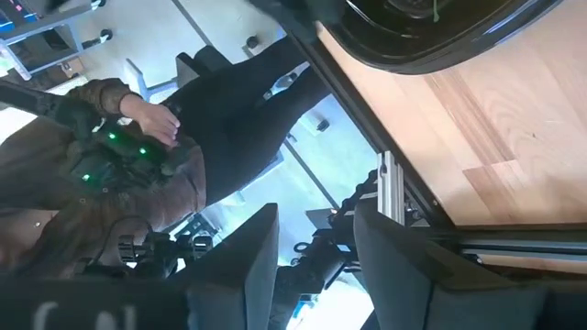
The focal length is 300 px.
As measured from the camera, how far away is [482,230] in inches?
11.42

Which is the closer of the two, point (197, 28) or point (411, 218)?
point (411, 218)

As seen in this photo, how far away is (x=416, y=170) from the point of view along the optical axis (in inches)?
12.28

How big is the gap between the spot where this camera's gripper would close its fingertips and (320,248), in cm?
43.4

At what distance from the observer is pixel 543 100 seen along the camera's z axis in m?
0.19

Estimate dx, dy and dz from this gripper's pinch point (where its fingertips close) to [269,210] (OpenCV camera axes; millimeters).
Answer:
(-18, -5, -18)

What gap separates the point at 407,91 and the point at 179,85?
1275 millimetres

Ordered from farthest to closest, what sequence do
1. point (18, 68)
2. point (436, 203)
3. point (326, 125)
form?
1. point (18, 68)
2. point (326, 125)
3. point (436, 203)

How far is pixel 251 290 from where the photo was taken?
6.5 cm

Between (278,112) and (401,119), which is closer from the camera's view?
(401,119)

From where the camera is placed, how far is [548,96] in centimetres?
18.9

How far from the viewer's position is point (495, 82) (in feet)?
0.67

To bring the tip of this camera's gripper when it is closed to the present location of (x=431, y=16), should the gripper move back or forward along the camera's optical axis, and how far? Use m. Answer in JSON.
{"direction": "forward", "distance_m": 0.081}

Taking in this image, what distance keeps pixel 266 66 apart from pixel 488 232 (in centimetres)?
90.8

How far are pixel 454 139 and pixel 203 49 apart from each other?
125.5cm

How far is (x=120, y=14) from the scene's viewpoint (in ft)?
8.77

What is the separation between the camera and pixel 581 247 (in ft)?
0.71

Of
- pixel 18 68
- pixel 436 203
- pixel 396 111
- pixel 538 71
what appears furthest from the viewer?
pixel 18 68

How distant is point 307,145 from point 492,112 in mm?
1602

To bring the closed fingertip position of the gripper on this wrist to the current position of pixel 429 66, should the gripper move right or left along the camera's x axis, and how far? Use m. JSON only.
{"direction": "right", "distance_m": 0.073}

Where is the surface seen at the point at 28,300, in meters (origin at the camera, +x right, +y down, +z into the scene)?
(-0.032, 0.016, 0.035)

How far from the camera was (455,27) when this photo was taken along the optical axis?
0.552 ft

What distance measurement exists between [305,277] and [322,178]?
57.35 inches

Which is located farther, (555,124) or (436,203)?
(436,203)

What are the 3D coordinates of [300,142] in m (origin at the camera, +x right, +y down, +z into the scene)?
(0.045, -0.142, 1.852)

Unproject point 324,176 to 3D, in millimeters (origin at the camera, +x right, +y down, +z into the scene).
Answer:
(198, 71, 1892)

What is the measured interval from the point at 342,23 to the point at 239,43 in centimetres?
175.7
